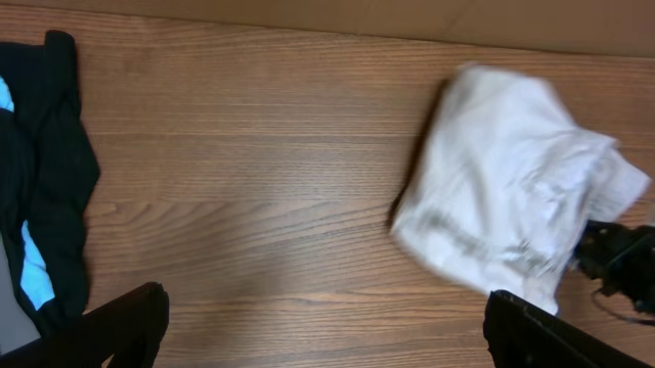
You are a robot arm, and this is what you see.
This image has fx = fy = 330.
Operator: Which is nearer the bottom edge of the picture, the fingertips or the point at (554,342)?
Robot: the point at (554,342)
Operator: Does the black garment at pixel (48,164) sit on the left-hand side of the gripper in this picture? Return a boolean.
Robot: true
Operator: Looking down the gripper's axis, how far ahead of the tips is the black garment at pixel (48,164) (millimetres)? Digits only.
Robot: 275
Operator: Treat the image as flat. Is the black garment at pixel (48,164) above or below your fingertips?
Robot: above
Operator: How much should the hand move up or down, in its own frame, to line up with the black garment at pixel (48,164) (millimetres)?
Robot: down 71
